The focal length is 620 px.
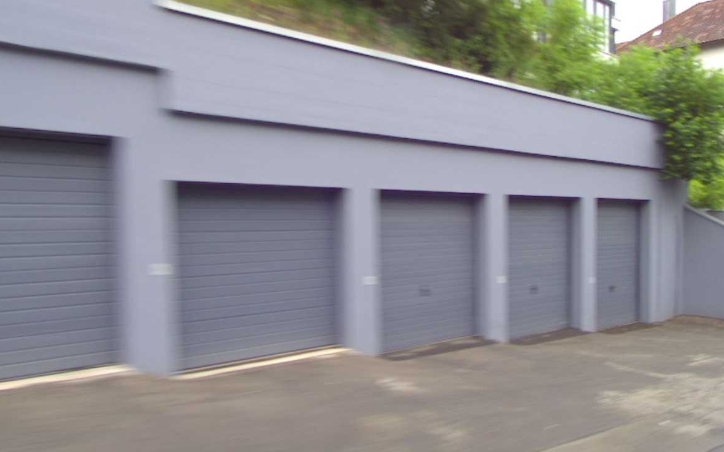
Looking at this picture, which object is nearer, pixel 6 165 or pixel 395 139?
pixel 6 165

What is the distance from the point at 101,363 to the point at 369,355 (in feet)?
10.8

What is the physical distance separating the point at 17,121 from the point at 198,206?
2.02m

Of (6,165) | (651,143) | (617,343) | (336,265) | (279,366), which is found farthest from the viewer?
(651,143)

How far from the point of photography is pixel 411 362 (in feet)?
26.5

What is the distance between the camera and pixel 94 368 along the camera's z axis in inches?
250

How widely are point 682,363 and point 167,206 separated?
7.25m

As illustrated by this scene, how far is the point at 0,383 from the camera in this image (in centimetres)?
572

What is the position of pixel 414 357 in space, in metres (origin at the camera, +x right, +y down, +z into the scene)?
(0.74, 1.78, 8.56)

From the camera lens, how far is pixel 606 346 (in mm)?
10077

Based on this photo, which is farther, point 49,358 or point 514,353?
point 514,353

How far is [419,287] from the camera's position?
31.1 ft

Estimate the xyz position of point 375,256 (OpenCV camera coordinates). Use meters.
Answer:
(0.20, 0.42, 8.77)

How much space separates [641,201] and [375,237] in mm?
8456

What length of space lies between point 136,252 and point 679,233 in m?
13.0

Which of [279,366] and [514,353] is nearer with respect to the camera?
[279,366]

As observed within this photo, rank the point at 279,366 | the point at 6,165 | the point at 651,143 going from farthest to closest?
the point at 651,143
the point at 279,366
the point at 6,165

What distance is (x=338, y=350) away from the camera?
7985 mm

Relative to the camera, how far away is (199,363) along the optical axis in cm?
709

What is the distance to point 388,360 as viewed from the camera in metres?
7.89

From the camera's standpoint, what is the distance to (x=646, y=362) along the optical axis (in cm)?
851

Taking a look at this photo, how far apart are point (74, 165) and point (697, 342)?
10331 millimetres

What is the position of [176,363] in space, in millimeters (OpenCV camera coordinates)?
(-2109, 1516, 6940)
